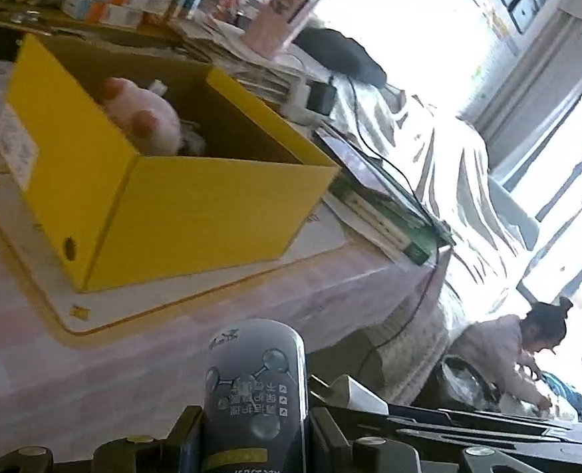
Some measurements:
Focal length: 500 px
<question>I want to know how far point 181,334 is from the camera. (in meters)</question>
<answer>The estimated depth of point 181,334 from the camera is 0.359 meters.</answer>
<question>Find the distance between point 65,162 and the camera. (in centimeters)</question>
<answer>The depth of point 65,162 is 33.4 centimeters.</answer>
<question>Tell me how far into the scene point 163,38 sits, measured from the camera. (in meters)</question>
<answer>From where the picture was taken, point 163,38 is about 0.903 meters away.</answer>
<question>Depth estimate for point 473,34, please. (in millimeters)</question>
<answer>Relative to the camera, point 473,34 sits at a depth of 2560 millimeters.</answer>
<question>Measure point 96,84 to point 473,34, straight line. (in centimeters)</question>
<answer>The distance separating point 96,84 and point 473,34 is roughly 264.9 centimeters.</answer>
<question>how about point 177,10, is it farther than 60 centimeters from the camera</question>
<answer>yes</answer>
